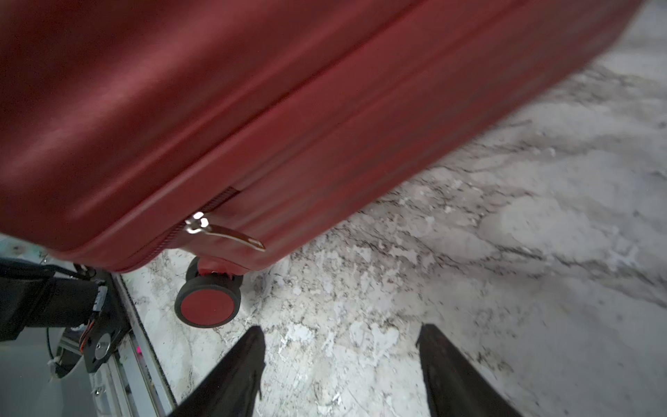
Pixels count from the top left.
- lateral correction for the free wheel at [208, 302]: left
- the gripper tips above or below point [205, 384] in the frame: above
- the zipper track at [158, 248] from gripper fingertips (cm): 10
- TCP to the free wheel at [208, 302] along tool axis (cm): 8
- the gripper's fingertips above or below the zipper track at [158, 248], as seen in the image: below
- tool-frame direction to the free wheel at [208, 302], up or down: down
